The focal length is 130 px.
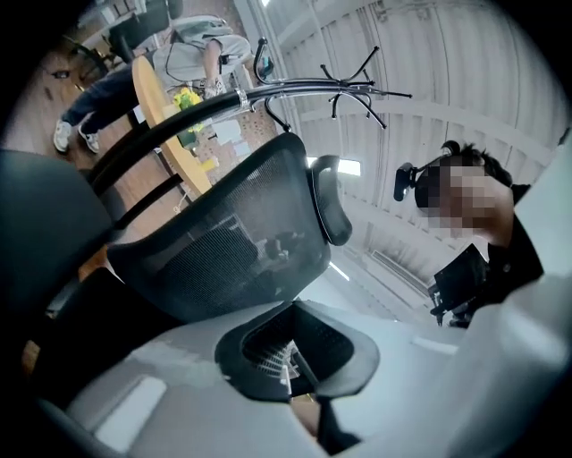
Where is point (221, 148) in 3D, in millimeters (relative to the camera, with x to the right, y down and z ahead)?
(-1132, -1390, 1884)

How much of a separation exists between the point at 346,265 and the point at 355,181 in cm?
209.4

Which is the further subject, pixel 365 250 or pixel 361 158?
pixel 365 250

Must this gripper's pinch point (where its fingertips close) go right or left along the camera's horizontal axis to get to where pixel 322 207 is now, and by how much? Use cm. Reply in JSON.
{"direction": "right", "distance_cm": 9.8}

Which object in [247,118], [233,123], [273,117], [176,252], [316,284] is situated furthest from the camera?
[316,284]

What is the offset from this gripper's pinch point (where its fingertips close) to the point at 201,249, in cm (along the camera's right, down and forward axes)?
(-17.5, -2.1, 11.8)

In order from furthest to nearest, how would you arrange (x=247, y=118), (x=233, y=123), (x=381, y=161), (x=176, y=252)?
(x=247, y=118)
(x=381, y=161)
(x=233, y=123)
(x=176, y=252)

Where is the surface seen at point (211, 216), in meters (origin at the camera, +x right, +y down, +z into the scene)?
(-0.145, -0.028, 0.228)

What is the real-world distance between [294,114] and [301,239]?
103.60 inches

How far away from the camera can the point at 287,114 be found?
6.720 feet

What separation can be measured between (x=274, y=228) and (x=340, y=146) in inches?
81.45

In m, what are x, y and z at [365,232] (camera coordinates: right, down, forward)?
(1.490, 0.003, 2.439)

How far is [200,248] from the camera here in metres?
0.227

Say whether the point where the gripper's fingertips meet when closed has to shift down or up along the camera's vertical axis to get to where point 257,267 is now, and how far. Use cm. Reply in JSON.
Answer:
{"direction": "down", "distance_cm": 3.6}

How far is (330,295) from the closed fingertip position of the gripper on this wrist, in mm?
4063

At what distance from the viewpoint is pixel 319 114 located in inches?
66.30

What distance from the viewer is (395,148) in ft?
4.206

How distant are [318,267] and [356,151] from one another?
2077 millimetres

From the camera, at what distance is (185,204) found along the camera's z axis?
5.757 feet

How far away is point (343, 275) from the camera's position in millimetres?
3213

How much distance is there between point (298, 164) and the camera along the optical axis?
1.082 ft

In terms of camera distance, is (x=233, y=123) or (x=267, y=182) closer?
(x=267, y=182)

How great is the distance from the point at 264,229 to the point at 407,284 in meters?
2.625

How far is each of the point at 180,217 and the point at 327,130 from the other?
2339mm

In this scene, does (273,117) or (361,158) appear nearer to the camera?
(273,117)

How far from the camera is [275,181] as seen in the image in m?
0.303

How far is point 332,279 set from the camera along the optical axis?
12.578 ft
